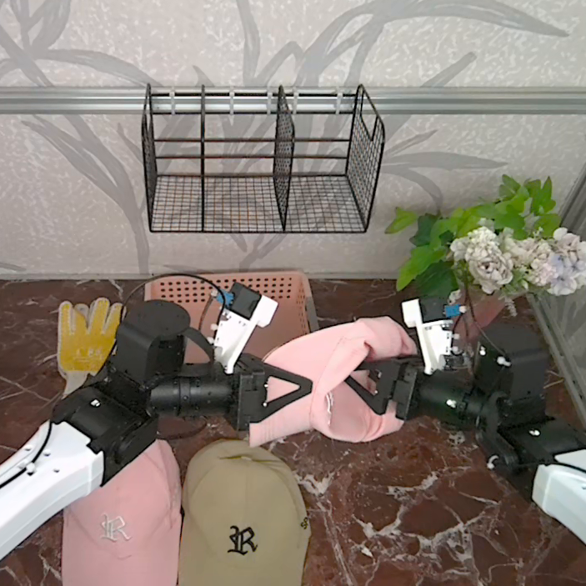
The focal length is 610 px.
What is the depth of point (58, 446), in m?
0.536
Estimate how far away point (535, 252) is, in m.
0.872
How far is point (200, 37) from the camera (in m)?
0.906
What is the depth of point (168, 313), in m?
0.594
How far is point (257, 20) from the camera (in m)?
0.890
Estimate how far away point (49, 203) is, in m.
1.135
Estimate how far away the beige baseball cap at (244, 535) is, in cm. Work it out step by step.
Edges: (179, 535), (310, 535)
Real size ~ 18.7 cm
Size in pixels = 310 - 179 = 131 px
Depth = focal length * real size / size in pixels = 610 * 18.7 / 131 = 87.1 cm
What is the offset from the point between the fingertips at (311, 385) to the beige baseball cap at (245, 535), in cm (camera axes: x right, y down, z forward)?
-6.8, 21.6, 14.4
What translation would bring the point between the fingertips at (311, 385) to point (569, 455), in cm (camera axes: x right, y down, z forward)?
22.9, 5.7, -10.6
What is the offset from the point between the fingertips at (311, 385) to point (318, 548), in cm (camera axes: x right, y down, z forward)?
4.0, 25.4, 20.2
